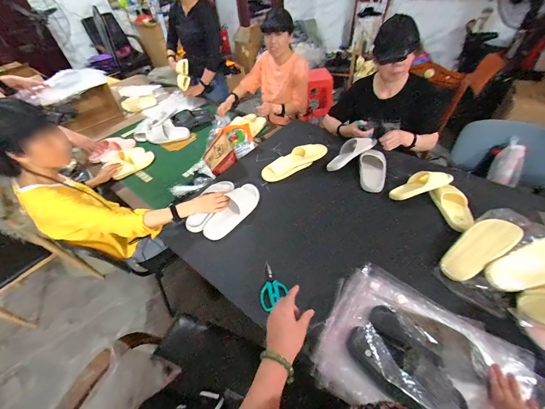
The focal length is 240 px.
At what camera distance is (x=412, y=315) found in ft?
1.923

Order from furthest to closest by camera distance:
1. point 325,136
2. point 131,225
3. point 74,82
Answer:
1. point 74,82
2. point 325,136
3. point 131,225

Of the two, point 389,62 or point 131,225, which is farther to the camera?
point 389,62

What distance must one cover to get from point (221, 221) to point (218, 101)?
1.331m

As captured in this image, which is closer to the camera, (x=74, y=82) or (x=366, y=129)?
(x=366, y=129)

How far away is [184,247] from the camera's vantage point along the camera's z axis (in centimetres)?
95.1

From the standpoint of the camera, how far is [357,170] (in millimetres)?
1052

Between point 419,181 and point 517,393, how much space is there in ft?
2.139

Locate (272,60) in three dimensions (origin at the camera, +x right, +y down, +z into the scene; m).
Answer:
(-0.001, -0.891, 1.505)

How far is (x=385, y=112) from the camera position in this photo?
1.169 metres

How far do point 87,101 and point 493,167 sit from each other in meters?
2.618

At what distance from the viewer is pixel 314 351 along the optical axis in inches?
24.56

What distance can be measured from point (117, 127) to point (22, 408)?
5.455 ft

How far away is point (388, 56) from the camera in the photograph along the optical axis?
100.4 centimetres

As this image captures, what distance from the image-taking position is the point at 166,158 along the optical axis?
4.709ft

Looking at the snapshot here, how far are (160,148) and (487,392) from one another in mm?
1664

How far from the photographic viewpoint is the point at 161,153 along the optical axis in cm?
145.7

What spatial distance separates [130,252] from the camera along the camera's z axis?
3.682 ft

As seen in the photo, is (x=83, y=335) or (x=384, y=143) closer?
(x=384, y=143)

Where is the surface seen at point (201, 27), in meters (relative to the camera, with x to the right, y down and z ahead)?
(-0.482, -1.195, 1.648)

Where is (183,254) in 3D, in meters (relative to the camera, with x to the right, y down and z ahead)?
(-0.347, 0.194, 0.951)

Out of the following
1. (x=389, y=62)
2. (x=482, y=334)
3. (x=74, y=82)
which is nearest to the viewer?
(x=482, y=334)

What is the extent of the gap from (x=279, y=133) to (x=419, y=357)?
50.35 inches
